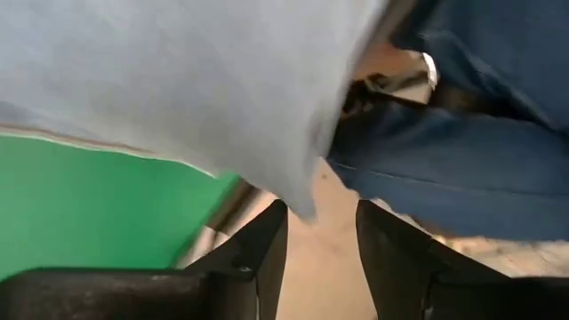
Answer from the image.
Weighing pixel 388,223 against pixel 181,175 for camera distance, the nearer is pixel 388,223.
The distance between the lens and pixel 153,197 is 16.3 cm.
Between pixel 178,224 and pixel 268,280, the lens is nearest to pixel 268,280.
